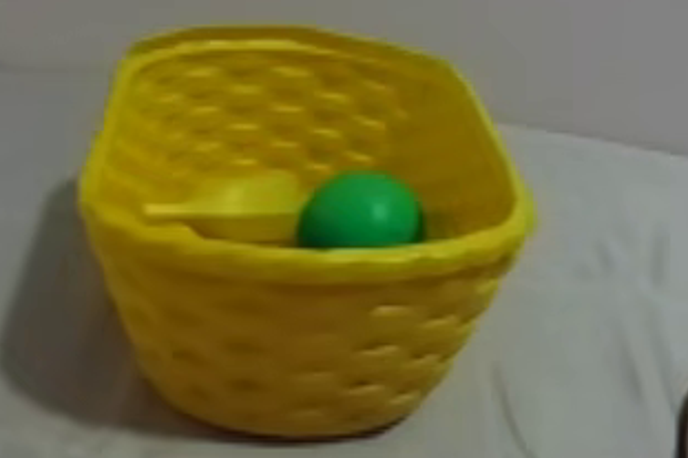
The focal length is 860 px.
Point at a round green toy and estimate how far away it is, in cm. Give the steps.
Position in the image: (361, 209)
Edges: (301, 210), (421, 210)
Apparent span = 421 - 301 = 120 px
Physical span ≈ 6.3 cm
Distance = focal length · physical span / apparent span = 860 · 6.3 / 120 = 45.1 cm
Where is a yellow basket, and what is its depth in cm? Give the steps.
Position in the image: (290, 350)
Edges: (80, 190), (501, 277)
Apparent span = √((501 - 80)² + (277 - 190)²) = 430 px
Physical span ≈ 16.7 cm
Distance = focal length · physical span / apparent span = 860 · 16.7 / 430 = 33.4 cm
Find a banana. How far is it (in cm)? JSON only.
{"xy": [231, 202], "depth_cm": 51.1}
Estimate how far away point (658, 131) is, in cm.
63.7
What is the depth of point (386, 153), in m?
0.497
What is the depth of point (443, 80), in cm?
45.8
